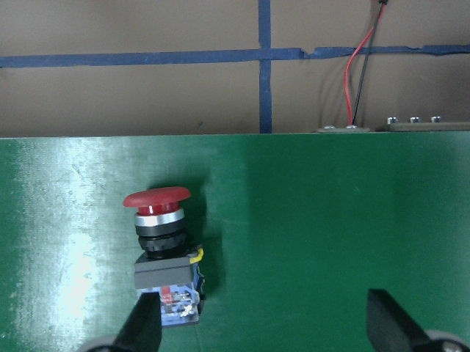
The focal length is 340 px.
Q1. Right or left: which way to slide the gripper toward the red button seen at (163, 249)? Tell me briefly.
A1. Left!

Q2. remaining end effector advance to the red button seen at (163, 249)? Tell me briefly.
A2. Roughly 45 millimetres.

